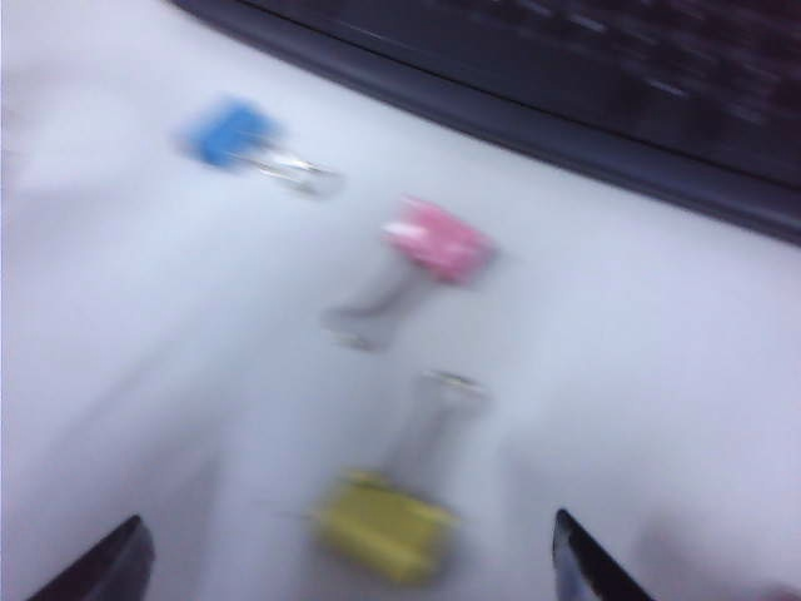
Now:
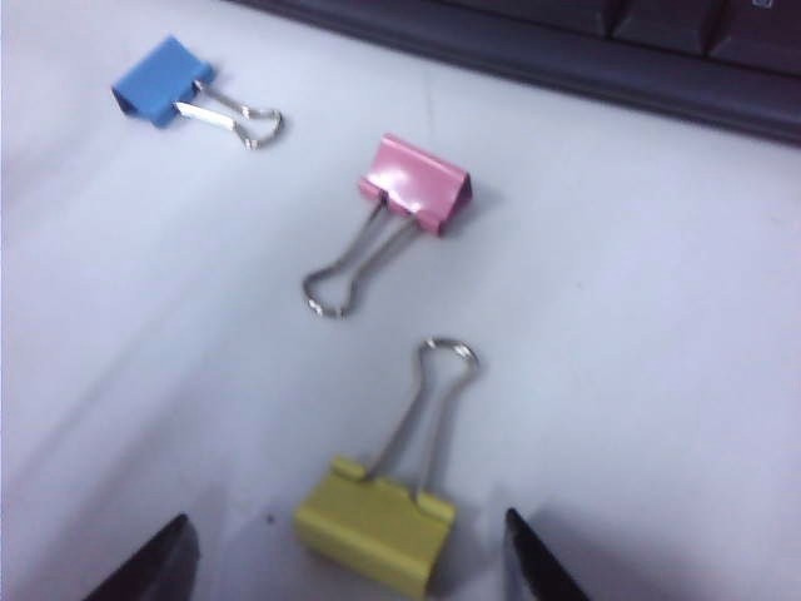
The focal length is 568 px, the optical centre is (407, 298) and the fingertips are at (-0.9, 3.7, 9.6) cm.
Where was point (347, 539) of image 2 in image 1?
[358, 535]
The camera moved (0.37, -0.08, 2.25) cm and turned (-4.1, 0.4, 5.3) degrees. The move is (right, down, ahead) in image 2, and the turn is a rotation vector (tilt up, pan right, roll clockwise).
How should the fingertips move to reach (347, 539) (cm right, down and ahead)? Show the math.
Match in image 1: (358, 535)
Lens distortion: small
Corrected for the turn = (358, 535) rotated by (4.1, -0.4, -5.3) degrees = (375, 492)
Disparity in y = 492 − 539 = -47 px
Pixels from centre = 492 − 298 = 194 px
Depth = (focal length × move down − pixels from centre × move ahead) / disparity = (568 × (-0.08) − 194 × 2.25) / (-47) = (-45.44 − 436.5) / (-47) = -481.94 / (-47) = 10.3 cm
Right of the camera = (x − centre x) × depth / focal length = (347 − 407) × 10.3 / 568 = -1.1 cm
Down from the camera = (y − centre y) × depth / focal length = (539 − 298) × 10.3 / 568 = 4.4 cm
Offset = (right, down, depth) − fingertips = (-1.1, 4.4, 10.3) − (-0.9, 3.7, 9.6) = (-0.2, 0.7, 0.7) cm
Would the fingertips close on that exact spot? yes
